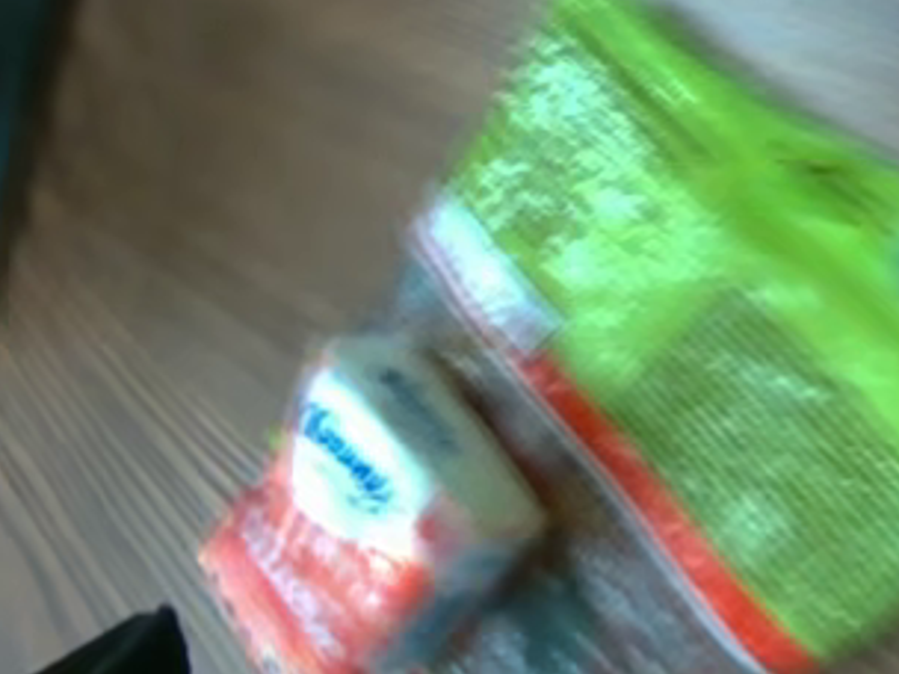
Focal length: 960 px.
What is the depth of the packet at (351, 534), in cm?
19.8
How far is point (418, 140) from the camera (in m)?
0.256
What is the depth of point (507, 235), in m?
0.209
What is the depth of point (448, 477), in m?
0.183
